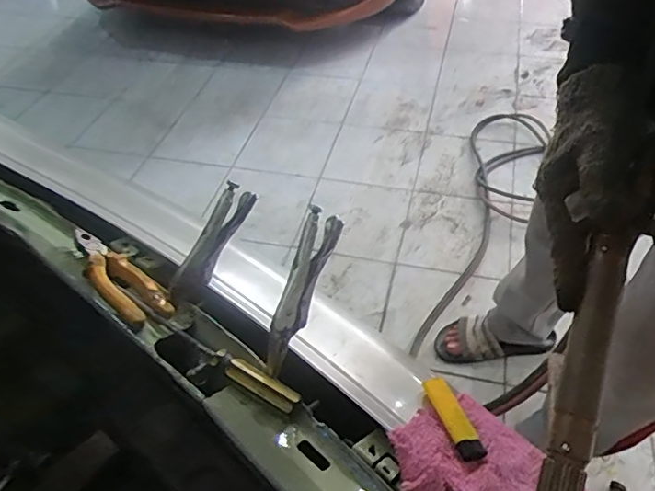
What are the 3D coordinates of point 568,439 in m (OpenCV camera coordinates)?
(0.148, 0.118, 0.311)

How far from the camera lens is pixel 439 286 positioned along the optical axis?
1.389 m

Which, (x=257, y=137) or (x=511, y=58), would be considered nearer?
(x=257, y=137)

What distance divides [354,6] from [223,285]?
2.017 metres

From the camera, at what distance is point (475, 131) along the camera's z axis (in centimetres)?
188.6

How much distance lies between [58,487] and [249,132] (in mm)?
1702

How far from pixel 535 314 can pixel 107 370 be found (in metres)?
0.803

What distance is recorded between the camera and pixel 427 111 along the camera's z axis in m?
2.017

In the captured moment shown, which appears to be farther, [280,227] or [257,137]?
[257,137]

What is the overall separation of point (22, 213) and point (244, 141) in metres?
1.493

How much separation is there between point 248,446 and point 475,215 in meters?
1.302

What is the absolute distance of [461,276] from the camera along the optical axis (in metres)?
1.403

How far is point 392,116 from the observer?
2.028 meters

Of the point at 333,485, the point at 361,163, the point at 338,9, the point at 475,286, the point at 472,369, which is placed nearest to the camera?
the point at 333,485

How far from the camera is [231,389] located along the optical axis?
43.8cm

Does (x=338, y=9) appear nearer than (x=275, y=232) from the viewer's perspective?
No

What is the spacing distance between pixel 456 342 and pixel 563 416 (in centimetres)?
94.4

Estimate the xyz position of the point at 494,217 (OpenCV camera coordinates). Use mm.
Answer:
(508, -85, 1557)

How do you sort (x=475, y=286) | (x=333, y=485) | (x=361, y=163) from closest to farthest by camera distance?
(x=333, y=485) → (x=475, y=286) → (x=361, y=163)

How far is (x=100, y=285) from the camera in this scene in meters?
0.507

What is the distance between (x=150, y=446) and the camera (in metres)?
0.483

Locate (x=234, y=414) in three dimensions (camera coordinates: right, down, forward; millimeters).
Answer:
(-74, 134, 420)

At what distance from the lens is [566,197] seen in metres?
0.355
